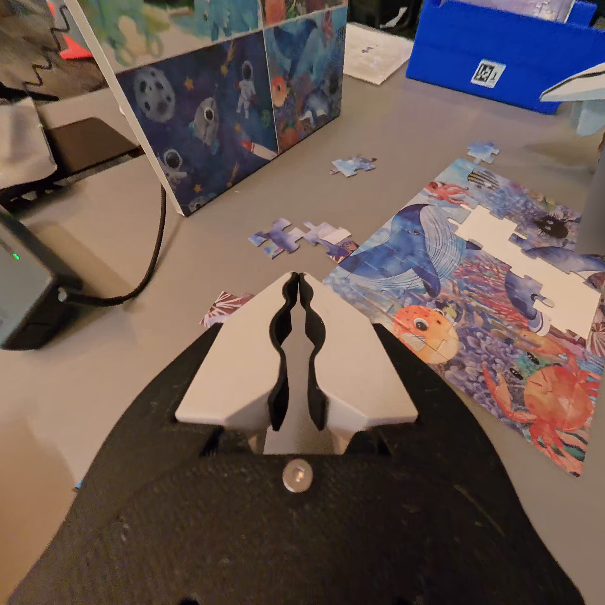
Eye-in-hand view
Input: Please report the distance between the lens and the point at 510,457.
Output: Somewhere near 6.5 in.
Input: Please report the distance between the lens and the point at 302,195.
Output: Somewhere near 11.3 in.
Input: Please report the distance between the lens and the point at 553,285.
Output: Somewhere near 9.7 in.
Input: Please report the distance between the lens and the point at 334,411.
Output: Somewhere near 2.7 in.
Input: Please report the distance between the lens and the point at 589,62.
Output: Somewhere near 14.9 in.
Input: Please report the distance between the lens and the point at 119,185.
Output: Somewhere near 10.6 in.
